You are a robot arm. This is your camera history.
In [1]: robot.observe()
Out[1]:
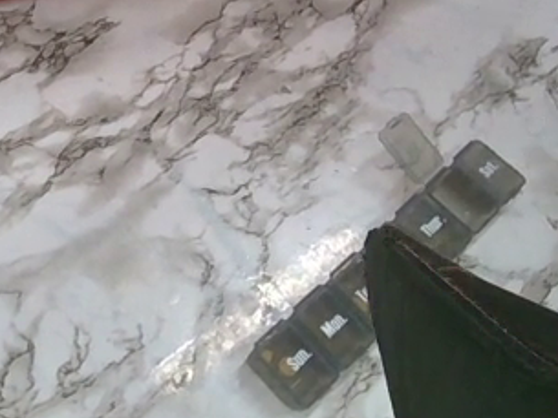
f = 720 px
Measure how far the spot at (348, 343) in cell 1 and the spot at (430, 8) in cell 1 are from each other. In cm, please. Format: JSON {"result_cm": 27.3}
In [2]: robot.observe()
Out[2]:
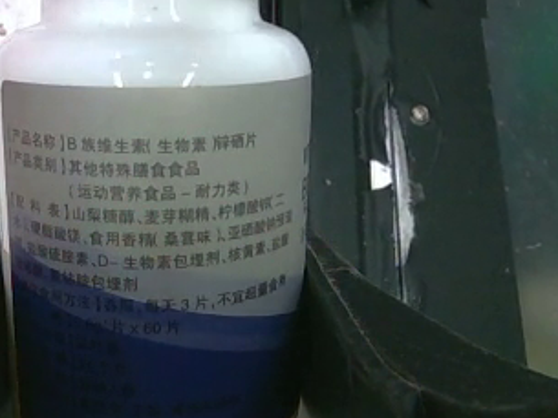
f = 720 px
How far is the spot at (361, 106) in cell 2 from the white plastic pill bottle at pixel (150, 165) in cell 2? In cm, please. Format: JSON {"result_cm": 30.4}
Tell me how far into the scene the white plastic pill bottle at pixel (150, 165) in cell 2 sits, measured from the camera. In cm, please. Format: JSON {"result_cm": 9.0}
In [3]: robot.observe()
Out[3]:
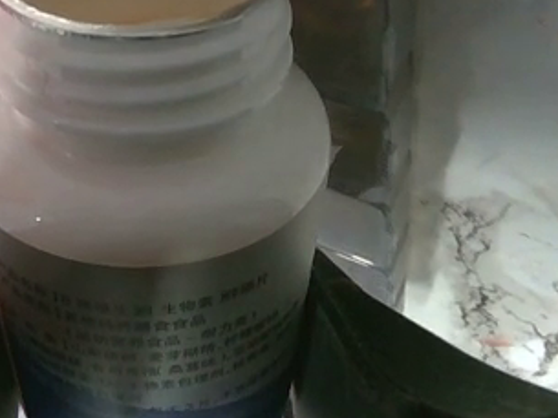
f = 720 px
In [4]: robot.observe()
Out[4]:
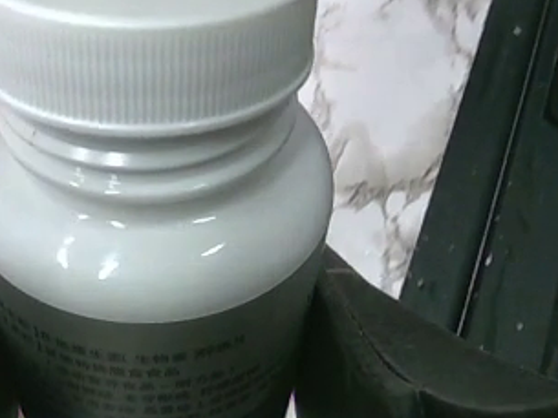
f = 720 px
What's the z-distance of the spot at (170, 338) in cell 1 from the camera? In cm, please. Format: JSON {"result_cm": 37.2}
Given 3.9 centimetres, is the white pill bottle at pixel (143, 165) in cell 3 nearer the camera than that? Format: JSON {"result": false}
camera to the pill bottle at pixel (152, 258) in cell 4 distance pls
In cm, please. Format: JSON {"result_cm": 7.9}
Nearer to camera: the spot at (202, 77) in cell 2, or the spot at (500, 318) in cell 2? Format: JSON {"result": "spot at (202, 77) in cell 2"}
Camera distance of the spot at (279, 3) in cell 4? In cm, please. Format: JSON {"result_cm": 6.9}
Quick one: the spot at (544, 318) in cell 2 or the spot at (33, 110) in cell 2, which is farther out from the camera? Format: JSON {"result": "spot at (544, 318) in cell 2"}
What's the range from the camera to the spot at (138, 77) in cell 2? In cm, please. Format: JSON {"result_cm": 8.7}
